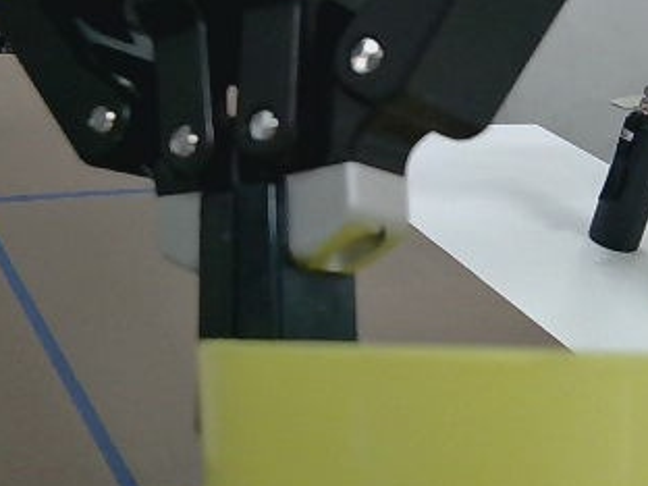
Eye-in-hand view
Operator: Find the distance between pixel (306, 225) and pixel (264, 441).
(a) 4.3 cm
(b) 2.8 cm
(c) 6.6 cm
Robot: a
Operator: Seen from the camera, which is farther off, pixel (34, 138) or pixel (104, 451)?
(a) pixel (34, 138)
(b) pixel (104, 451)
Robot: a
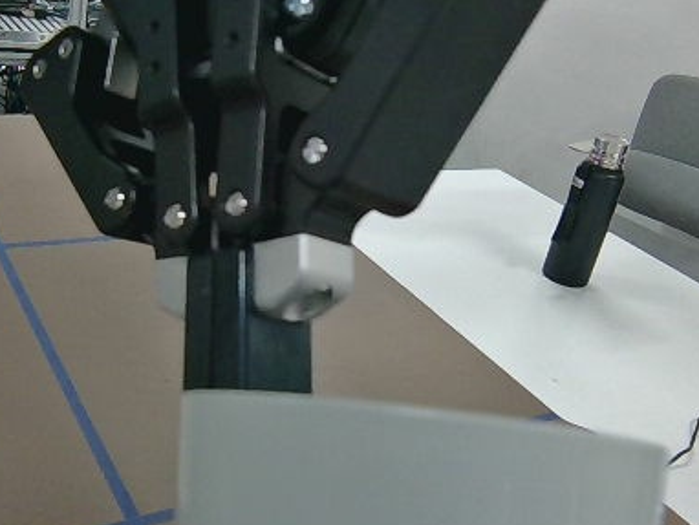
Operator: Find the distance between pixel (383, 443) and pixel (211, 516).
(a) 1.5 cm
(b) 3.1 cm
(c) 0.7 cm
(d) 0.4 cm
Robot: b
Operator: Seen from the camera, which is farther off, pixel (383, 443) or pixel (564, 260)?
(a) pixel (383, 443)
(b) pixel (564, 260)
Robot: b
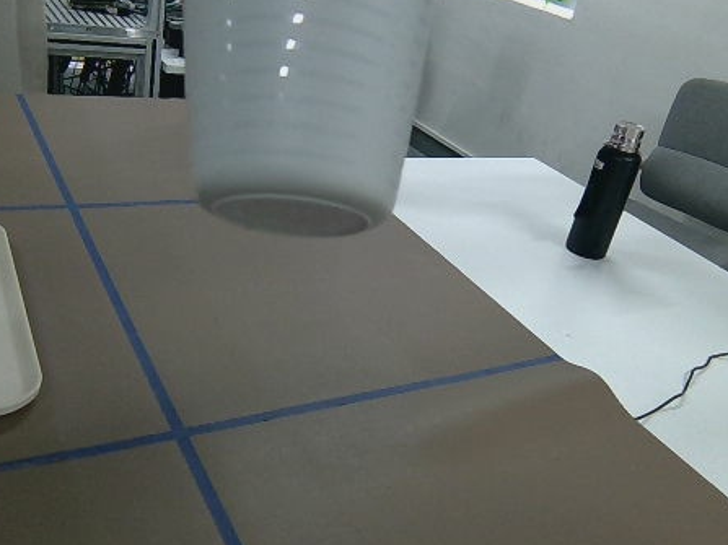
Operator: Find the distance between pixel (51, 505) and pixel (88, 212).
(a) 44.2 cm
(b) 85.7 cm
Robot: a
Operator: Seen from the camera, which is farther off, pixel (517, 449) or pixel (88, 212)?
(a) pixel (517, 449)
(b) pixel (88, 212)
Robot: b
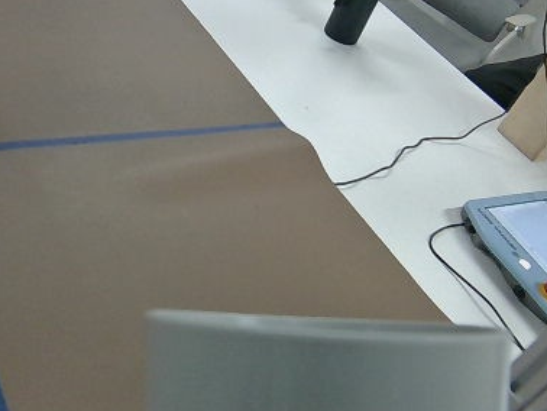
Operator: Find the distance between pixel (350, 161) and pixel (459, 142).
(a) 26.9 cm
(b) 43.8 cm
Robot: a
Operator: Seen from the camera, which is farther off, pixel (350, 161) or pixel (73, 112)?
(a) pixel (73, 112)
(b) pixel (350, 161)
Robot: b
